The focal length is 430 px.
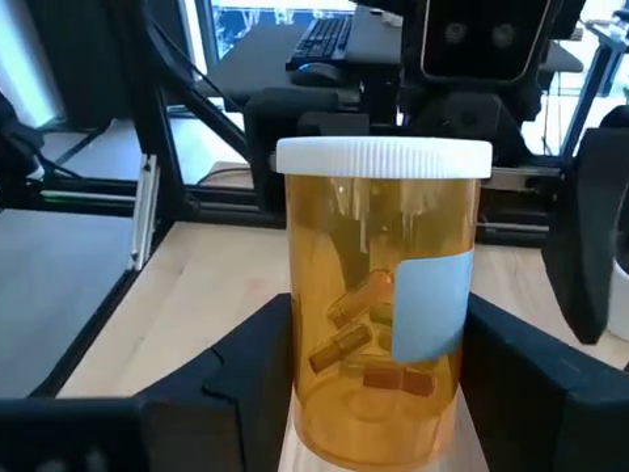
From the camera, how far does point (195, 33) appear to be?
322.0 centimetres

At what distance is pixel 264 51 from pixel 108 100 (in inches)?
79.54

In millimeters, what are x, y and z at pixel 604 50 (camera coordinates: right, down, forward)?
(1432, -915, 2003)

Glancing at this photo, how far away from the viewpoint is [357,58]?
2.753ft

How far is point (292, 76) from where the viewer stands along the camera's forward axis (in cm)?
92.7

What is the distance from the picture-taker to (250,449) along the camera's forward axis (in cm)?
6.7

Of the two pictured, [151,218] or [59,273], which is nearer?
[151,218]

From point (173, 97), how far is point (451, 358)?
52.5 cm

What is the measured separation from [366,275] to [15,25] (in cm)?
317.6

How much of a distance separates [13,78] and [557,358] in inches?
124.91

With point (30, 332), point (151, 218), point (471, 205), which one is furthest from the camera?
point (30, 332)

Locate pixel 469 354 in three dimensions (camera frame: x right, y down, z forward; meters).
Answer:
(0.033, 0.025, 0.087)

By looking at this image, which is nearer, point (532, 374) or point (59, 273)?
point (532, 374)

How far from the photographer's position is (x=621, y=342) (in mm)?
444

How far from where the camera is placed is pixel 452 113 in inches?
6.45

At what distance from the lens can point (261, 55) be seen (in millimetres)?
1073

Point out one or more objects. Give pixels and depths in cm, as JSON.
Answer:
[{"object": "orange medicine bottle", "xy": [383, 295], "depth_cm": 8.1}]

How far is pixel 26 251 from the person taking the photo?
187.8 cm
